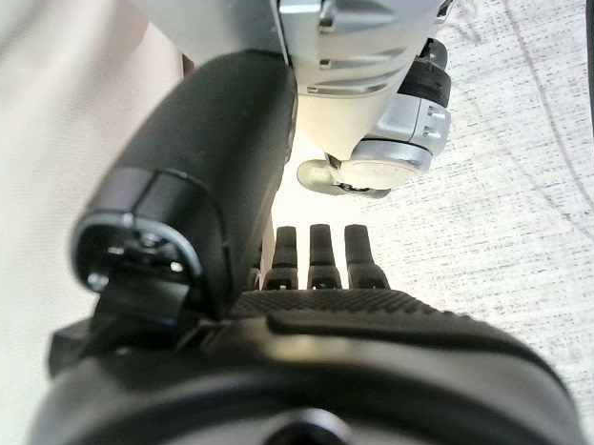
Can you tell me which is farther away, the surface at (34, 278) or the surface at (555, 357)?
the surface at (555, 357)
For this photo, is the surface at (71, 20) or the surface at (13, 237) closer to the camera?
the surface at (13, 237)
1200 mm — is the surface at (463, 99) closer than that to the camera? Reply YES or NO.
YES
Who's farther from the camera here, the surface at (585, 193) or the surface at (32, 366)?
the surface at (585, 193)
